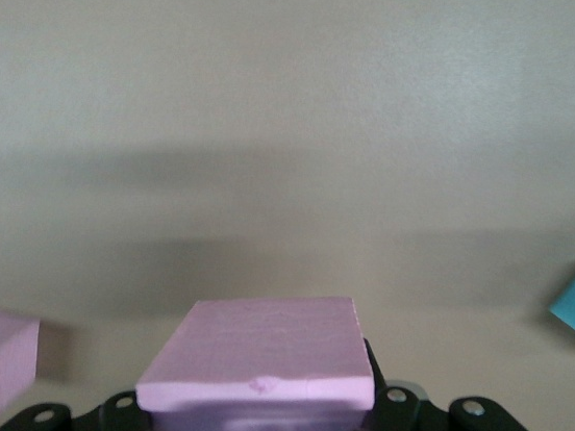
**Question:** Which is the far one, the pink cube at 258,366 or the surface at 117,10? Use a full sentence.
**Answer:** For the pink cube at 258,366 versus the surface at 117,10, the deeper object is the surface at 117,10.

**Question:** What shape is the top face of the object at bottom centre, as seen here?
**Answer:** Roughly a trapezoid

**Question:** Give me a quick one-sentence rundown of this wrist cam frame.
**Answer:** A pinkish-purple block sits at the bottom centre by black gripper parts, with another pinkish block at the left edge and a blue object at the right edge, over a plain greyish-beige surface.

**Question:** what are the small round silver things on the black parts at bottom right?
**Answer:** Probably screw or bolt heads

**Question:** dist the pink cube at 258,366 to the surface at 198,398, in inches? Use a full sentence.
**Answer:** The vector from the pink cube at 258,366 to the surface at 198,398 has a length of 0.7 inches.

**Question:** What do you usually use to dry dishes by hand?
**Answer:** A dish towel

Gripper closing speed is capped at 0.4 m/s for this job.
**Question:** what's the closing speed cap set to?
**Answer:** The gripper closing speed is capped at 0.4 m/s.

